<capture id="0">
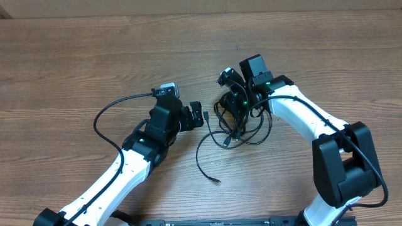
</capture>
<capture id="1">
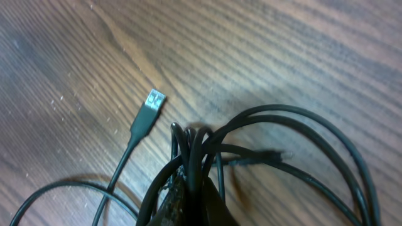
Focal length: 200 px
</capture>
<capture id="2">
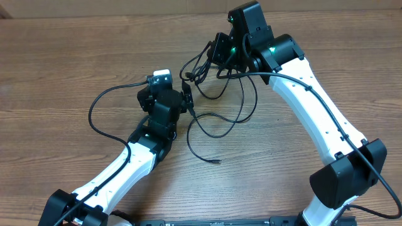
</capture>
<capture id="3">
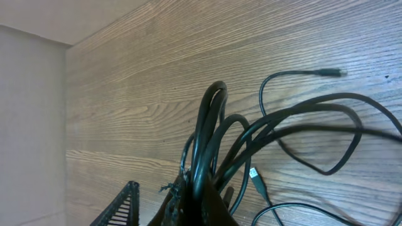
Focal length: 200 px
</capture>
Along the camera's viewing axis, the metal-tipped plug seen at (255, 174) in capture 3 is 32.3 centimeters out.
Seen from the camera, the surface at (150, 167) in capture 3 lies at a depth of 47.2 centimeters.
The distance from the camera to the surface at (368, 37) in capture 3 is 24.7 centimeters.
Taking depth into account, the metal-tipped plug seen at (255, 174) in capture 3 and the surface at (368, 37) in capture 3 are 23.7 centimeters apart.
